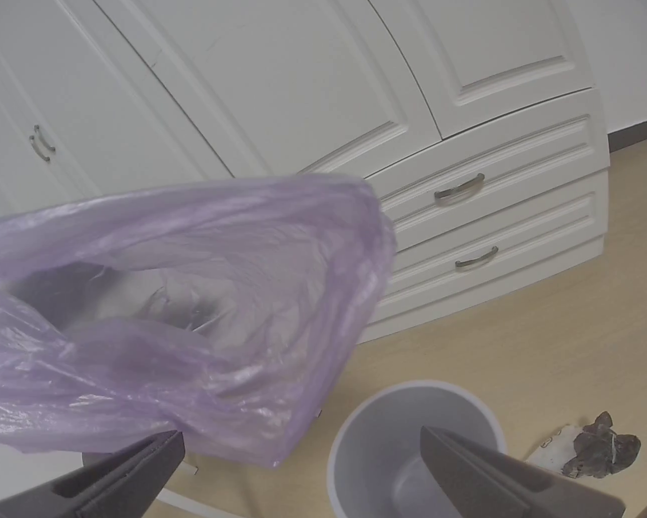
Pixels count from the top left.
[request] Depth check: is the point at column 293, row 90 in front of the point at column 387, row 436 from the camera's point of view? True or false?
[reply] false
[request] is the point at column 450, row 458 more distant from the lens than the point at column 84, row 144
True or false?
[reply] false
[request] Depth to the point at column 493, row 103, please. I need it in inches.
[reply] roughly 16.4 in
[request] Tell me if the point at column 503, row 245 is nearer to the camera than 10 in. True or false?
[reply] false
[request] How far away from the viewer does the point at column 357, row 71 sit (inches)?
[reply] roughly 16.5 in
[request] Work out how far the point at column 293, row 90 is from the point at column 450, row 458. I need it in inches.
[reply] roughly 21.2 in
